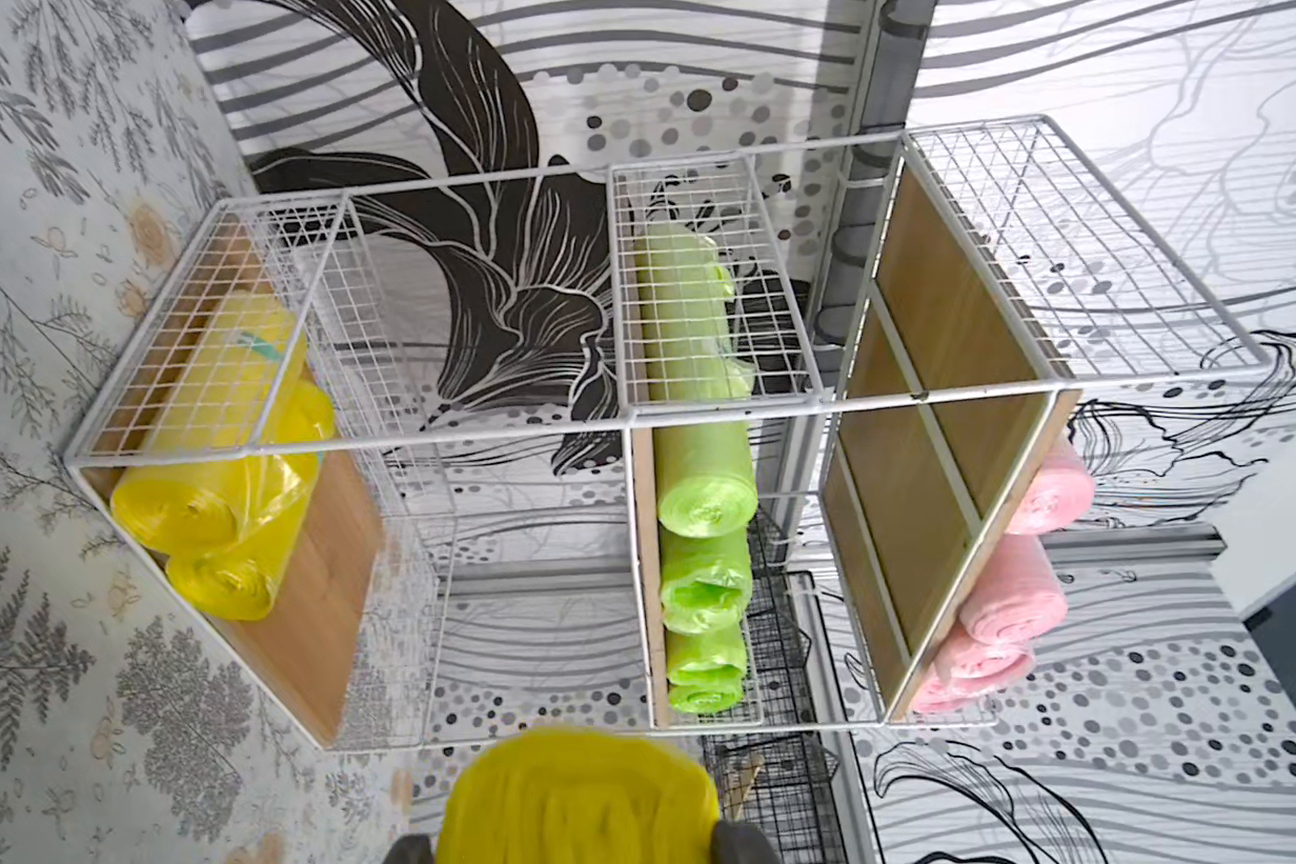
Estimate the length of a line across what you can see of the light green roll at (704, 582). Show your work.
Real span ≈ 4.5 cm
Endpoints: (661, 585), (750, 580)
Span in the image = √((750 − 661)² + (585 − 580)²) = 89 px
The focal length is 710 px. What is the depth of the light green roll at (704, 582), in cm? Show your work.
Depth = focal length × real span ÷ span in the image = 710 × 4.5 ÷ 89 = 35.9 cm
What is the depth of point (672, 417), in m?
0.280
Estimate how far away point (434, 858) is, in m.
0.084
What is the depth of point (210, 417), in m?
0.316
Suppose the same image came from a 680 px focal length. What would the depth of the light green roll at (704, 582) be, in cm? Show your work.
Depth = focal length × real span ÷ span in the image = 680 × 4.5 ÷ 89 = 34.4 cm
